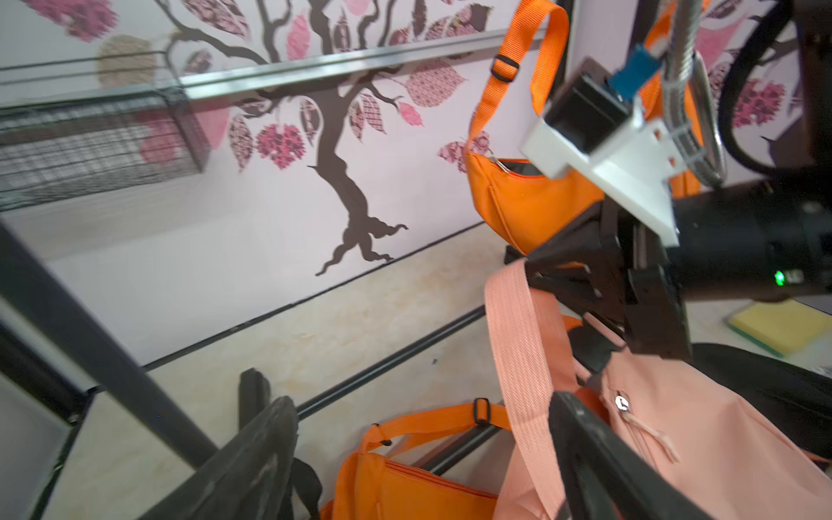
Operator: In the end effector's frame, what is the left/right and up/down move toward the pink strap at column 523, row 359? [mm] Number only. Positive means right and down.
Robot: (77, 76)
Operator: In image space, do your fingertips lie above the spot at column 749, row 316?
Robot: no
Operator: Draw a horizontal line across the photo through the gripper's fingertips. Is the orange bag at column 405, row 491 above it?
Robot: no
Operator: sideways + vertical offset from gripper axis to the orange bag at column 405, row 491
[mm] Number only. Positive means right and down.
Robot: (-14, 262)
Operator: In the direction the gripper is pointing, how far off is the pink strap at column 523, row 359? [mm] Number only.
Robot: 94
